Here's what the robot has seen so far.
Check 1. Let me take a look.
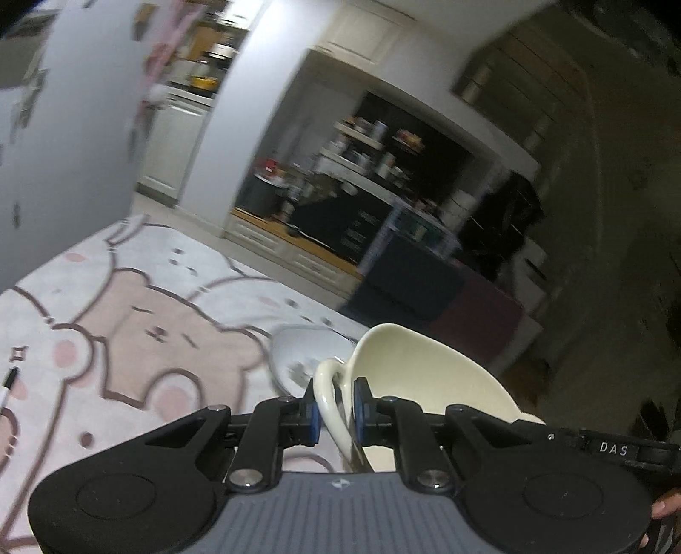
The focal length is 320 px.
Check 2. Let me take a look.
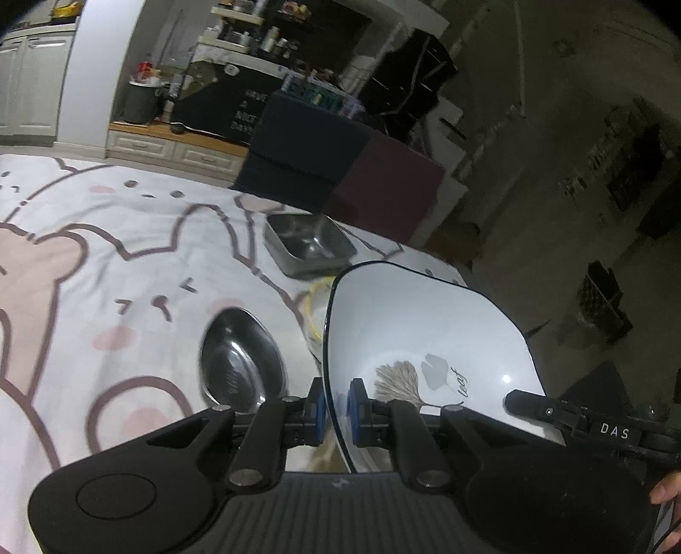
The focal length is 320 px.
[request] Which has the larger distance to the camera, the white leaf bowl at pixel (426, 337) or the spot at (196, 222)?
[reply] the spot at (196, 222)
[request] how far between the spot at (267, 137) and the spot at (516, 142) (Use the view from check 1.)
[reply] 6 ft
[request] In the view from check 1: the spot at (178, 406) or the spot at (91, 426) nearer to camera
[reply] the spot at (91, 426)
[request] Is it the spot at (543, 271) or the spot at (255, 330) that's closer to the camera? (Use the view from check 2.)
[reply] the spot at (255, 330)
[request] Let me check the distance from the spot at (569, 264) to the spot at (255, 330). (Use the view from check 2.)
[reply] 9 ft
